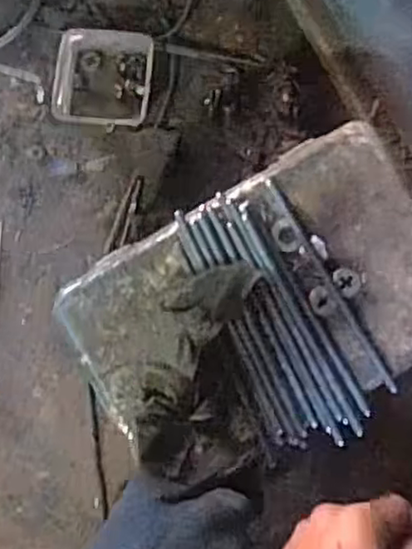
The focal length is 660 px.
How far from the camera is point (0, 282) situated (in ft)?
4.11

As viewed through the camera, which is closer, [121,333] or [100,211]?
[121,333]

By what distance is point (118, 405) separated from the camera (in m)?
0.87

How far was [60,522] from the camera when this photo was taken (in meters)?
1.27

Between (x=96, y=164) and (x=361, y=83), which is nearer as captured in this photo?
(x=361, y=83)

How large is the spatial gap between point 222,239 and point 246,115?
468 mm

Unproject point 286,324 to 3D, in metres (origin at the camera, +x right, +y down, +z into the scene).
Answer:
(0.103, 0.063, 0.864)

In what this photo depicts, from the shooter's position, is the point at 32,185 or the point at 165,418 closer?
the point at 165,418

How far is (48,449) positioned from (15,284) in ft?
1.04

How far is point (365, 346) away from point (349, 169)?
0.23 m

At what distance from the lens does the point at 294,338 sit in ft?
2.84

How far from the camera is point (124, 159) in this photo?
1237mm

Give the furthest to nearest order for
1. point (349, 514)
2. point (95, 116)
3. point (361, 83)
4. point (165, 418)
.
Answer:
1. point (95, 116)
2. point (361, 83)
3. point (165, 418)
4. point (349, 514)

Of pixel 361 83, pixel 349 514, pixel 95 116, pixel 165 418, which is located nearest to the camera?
pixel 349 514

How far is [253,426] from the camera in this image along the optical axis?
0.86m

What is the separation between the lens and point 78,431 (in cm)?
126.2

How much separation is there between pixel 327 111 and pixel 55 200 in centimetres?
54.5

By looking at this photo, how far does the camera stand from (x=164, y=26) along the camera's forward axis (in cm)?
120.5

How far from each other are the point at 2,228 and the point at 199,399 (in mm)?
604

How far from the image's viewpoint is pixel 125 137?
1.23m

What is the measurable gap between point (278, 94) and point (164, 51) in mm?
234

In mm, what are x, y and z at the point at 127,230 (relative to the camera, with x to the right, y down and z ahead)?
(-150, -85, 1243)

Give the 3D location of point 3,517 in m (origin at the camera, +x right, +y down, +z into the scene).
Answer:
(-0.380, 0.450, 1.269)
